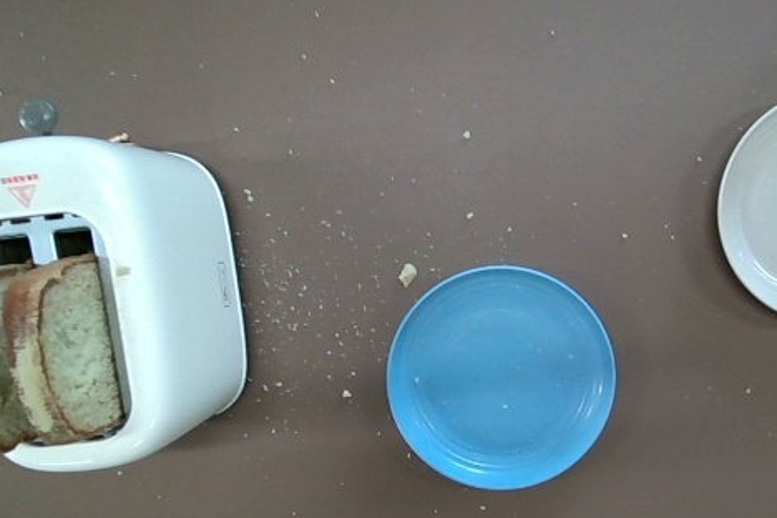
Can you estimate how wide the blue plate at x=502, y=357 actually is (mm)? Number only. 196
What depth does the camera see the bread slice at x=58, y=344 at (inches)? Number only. 14.8
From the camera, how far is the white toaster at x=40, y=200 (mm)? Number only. 405
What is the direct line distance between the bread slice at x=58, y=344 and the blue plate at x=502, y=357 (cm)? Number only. 33.6
